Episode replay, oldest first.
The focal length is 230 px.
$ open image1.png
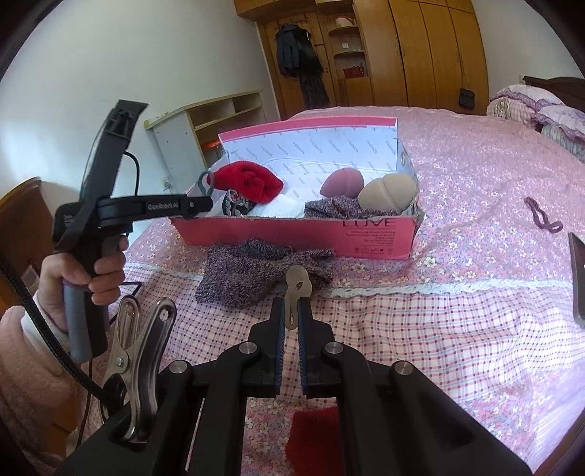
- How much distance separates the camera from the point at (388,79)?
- 196.3cm
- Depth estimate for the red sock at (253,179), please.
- 24.9cm
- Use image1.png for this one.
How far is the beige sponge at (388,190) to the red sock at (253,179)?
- 14.9cm
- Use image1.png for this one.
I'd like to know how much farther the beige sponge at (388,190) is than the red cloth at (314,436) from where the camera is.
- 7.7cm
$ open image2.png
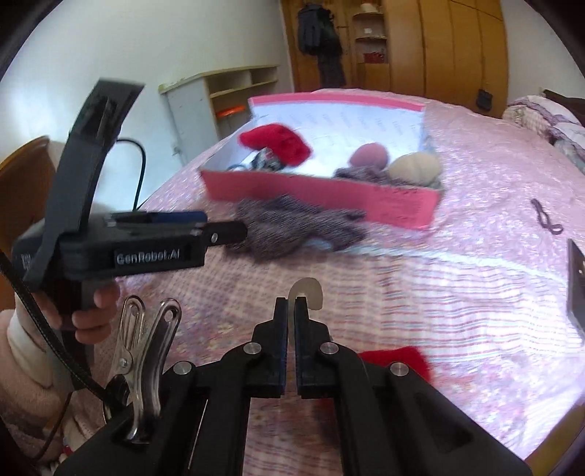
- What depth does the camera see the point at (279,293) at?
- 18.4cm
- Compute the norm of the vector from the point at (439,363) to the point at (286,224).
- 17.0cm
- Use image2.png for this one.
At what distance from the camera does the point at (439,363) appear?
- 11.6cm
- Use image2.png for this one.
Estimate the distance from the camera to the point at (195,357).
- 15.6cm
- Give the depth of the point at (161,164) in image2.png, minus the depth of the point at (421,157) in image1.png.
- 94.5cm
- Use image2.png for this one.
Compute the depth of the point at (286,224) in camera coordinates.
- 19.8cm
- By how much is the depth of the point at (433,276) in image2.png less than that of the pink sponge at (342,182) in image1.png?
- 7.6cm
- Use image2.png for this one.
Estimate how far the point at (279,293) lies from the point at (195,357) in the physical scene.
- 9.2cm
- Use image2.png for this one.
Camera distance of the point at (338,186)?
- 19.9cm
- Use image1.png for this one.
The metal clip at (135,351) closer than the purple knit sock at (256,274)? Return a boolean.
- True
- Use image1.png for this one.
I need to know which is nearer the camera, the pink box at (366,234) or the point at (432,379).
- The point at (432,379)
